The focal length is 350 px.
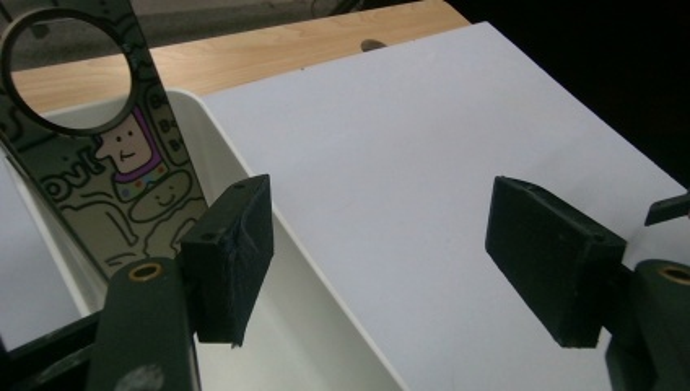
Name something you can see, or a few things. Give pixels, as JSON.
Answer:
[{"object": "door hanger", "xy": [98, 153]}]

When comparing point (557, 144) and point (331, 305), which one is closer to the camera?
point (331, 305)

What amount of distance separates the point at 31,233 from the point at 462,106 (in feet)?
1.48

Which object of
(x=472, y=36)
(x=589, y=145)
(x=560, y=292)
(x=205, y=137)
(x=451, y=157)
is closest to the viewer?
(x=560, y=292)

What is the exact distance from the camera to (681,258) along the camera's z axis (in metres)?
0.42

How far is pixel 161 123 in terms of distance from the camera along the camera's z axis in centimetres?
20.7

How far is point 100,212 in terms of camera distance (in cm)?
18.9

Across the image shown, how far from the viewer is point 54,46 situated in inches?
46.53

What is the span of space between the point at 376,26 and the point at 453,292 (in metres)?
0.42

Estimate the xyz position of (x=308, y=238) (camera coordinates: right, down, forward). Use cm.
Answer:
(-3.1, 3.6, 29.8)

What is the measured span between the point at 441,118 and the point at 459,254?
18.3 centimetres

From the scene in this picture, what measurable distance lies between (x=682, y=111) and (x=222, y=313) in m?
1.05

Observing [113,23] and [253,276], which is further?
[113,23]

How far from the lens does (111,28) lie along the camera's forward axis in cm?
17.1

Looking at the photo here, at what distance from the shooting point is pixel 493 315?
31.0 centimetres

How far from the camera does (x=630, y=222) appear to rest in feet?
1.41

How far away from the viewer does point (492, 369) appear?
0.28 meters

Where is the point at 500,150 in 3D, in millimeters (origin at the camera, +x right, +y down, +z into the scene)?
(192, -55, 434)
